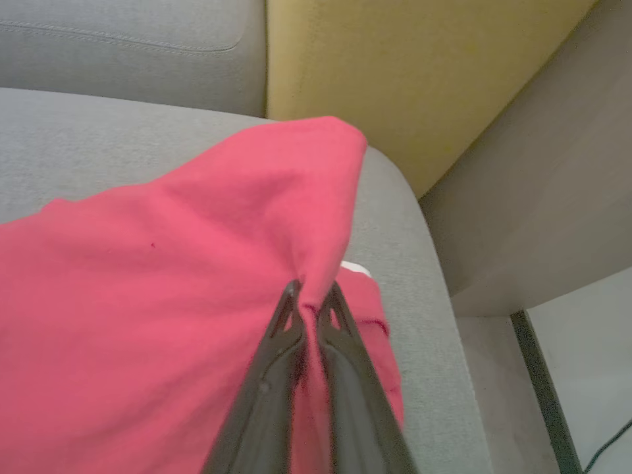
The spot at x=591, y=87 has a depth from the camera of 342mm.
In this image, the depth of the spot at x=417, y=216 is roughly 335mm.
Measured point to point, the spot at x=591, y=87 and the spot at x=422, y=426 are 378mm apart.
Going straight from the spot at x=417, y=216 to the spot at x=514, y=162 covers 210mm.
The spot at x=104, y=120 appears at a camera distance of 282mm.
